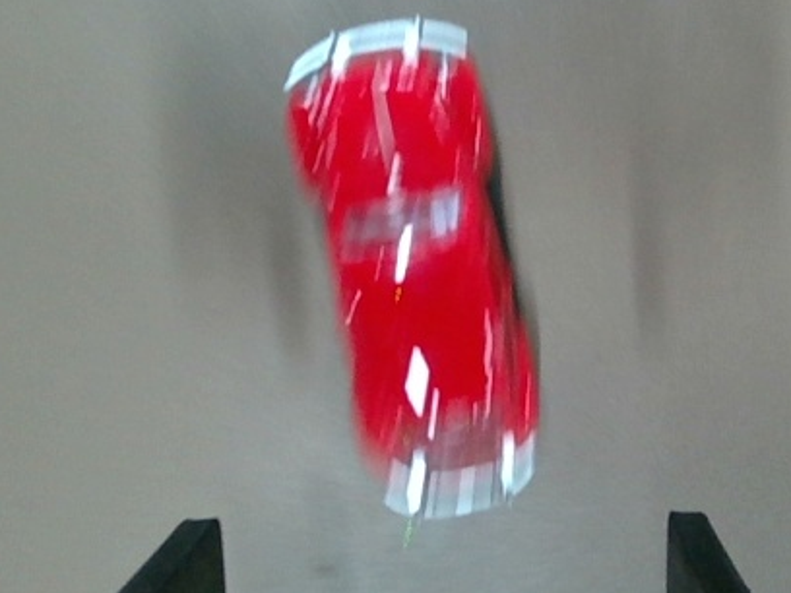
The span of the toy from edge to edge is 4.7 cm.
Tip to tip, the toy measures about 13.3 cm.
